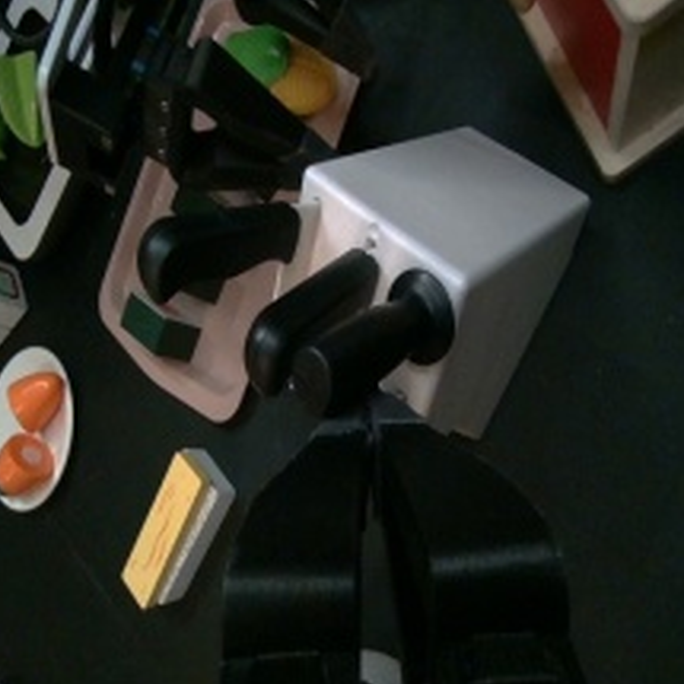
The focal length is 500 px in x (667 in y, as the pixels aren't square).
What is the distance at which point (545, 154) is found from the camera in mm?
289

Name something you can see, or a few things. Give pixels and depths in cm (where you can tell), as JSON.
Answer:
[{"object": "white knife block", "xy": [459, 217]}, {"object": "yellow sponge", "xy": [179, 520], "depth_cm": 32.8}, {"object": "pink tray", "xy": [227, 345], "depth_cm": 36.7}]

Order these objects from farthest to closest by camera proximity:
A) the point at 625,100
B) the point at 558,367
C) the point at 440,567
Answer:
the point at 558,367 > the point at 625,100 > the point at 440,567

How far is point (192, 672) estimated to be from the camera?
343 millimetres

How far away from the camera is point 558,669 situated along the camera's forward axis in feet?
0.22

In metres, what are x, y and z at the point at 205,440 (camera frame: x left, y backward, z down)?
(0.100, -0.366, 0.054)

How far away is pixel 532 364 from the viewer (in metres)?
0.28

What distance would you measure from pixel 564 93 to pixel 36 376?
0.43 meters

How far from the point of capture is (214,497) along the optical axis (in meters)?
0.33

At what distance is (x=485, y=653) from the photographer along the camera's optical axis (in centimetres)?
7.0

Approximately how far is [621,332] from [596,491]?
0.06 meters

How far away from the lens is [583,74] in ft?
0.85

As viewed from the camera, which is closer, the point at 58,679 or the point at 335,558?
the point at 335,558

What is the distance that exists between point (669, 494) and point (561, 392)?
0.201 feet

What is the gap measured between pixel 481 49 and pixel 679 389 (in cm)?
18.9

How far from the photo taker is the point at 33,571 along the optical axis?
42.5cm

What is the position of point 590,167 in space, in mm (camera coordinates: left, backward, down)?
(-139, -278, -73)

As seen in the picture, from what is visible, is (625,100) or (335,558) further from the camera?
(625,100)
